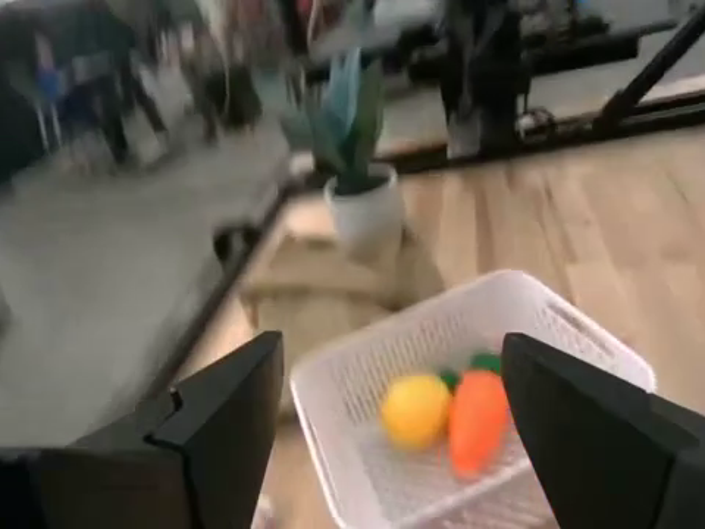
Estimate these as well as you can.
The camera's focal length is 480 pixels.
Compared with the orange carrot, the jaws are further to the left in the image.
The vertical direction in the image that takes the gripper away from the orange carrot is up.
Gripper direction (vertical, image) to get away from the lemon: up.
